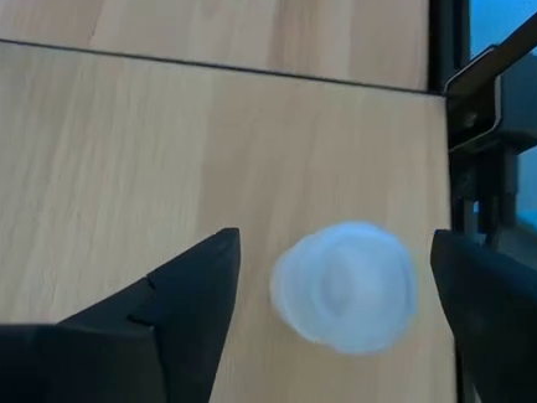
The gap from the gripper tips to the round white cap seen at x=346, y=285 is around 1.5 centimetres.
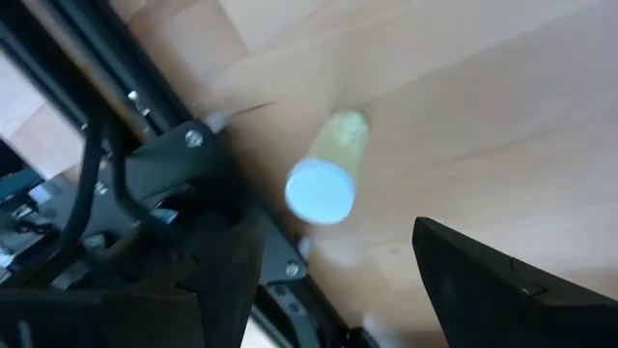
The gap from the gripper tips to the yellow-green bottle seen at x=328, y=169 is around 2.4 centimetres.
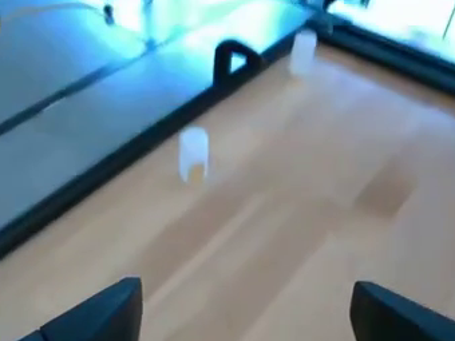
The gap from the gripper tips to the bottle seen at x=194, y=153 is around 39.3 centimetres.
